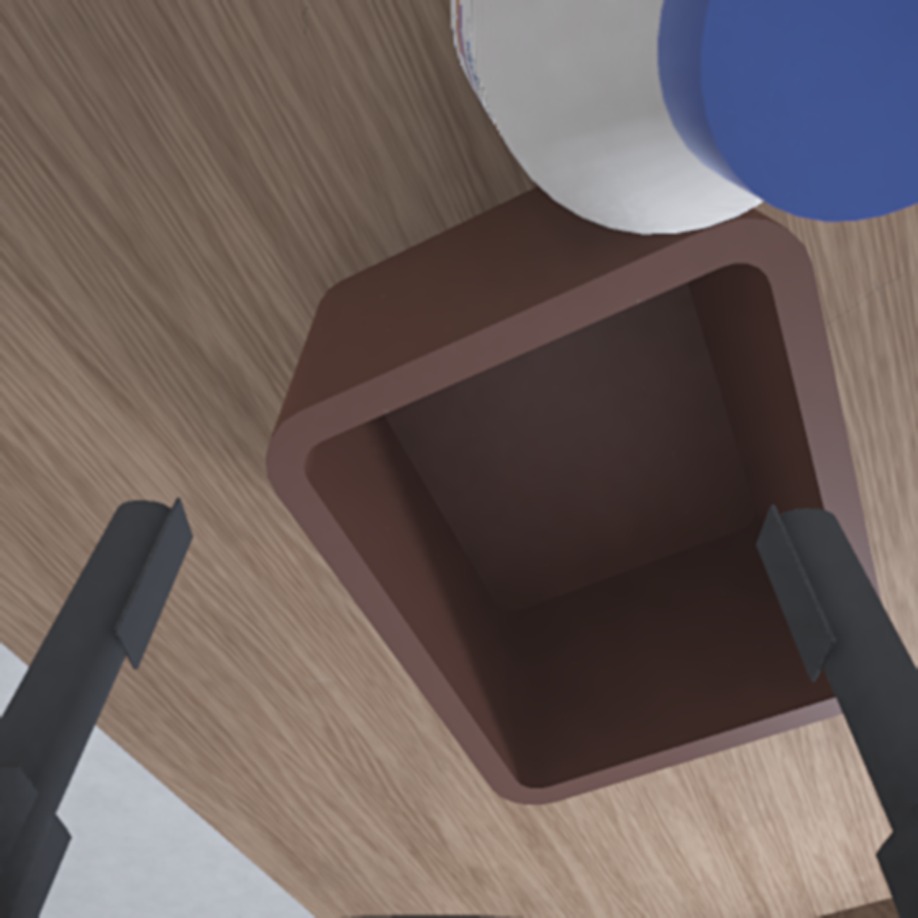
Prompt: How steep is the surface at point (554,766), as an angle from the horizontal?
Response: 90°

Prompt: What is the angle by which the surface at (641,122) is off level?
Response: 64°

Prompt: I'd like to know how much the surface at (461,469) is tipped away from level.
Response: 0°

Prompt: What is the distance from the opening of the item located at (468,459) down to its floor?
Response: 3.3 inches

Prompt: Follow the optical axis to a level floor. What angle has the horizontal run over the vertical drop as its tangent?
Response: 32°

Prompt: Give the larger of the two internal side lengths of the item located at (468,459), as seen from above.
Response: 5.8 inches

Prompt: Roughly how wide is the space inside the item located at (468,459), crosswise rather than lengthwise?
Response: 4.4 inches

